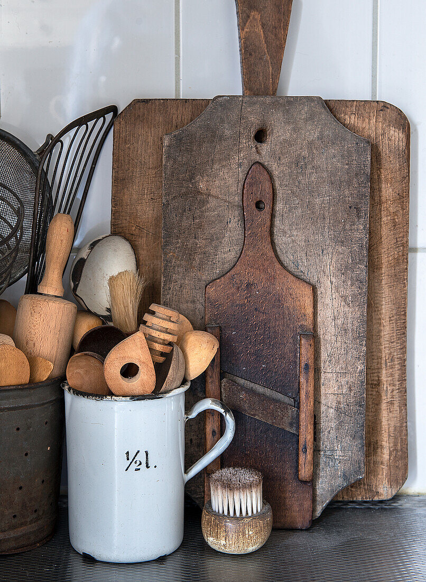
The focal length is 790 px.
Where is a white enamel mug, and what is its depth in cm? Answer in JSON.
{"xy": [130, 471], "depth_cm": 54.9}
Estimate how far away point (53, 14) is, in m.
0.65
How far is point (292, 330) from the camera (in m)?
0.62
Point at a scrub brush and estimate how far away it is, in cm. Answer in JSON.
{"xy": [237, 512], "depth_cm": 56.2}
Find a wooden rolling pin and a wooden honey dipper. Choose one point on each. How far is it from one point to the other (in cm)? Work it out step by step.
Wooden rolling pin: pixel (49, 306), depth ≈ 56.9 cm
Wooden honey dipper: pixel (160, 330), depth ≈ 54.7 cm
Difference across the image ≈ 8.3 cm
Depth difference = 56.9 - 54.7 = 2.2 cm
Distance = √(difference across the image² + depth difference²) = √(8.3² + 2.2²) = 8.6 cm
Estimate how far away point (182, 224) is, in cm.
63.3
